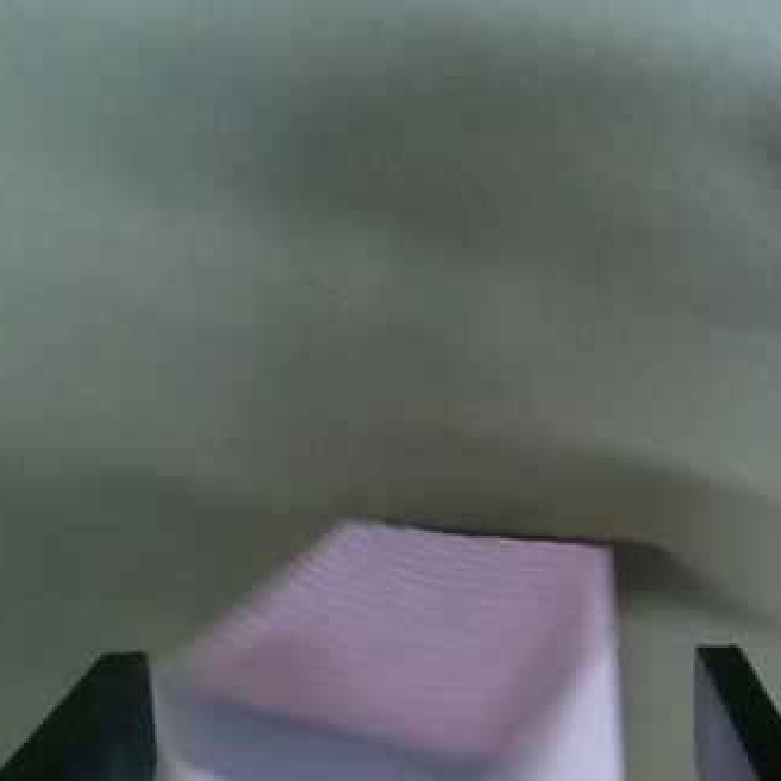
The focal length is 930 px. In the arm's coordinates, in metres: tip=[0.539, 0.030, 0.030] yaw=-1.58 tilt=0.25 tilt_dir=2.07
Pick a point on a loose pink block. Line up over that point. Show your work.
Loose pink block: pixel (410, 705)
Spot straight below the gripper: (426, 663)
Offset right in the picture ~ 0.006 m
Offset up in the picture ~ 0.010 m (as if seen from straight overhead; perspective puts the point's pixel below the landing spot)
Picture right, in the arm's axes = (cos(yaw), sin(yaw)) = (cos(-1.58), sin(-1.58)) = (-0.009, -1.000)
Picture up, in the arm's axes = (-sin(yaw), cos(yaw)) = (1.000, -0.009)
Move = offset right * picture right + offset up * picture up = 0.006 * (-0.009, -1.000) + 0.010 * (1.000, -0.009) = (0.010, -0.006) m
New position = tip + move = (0.539, 0.030) + (0.010, -0.006) = (0.549, 0.024) m
Distance to move = sqrt(0.010**2 + (-0.006)**2) = 0.012 m
Lined up before the move (within 0.02 m)? 0.012 < 0.02, so yes
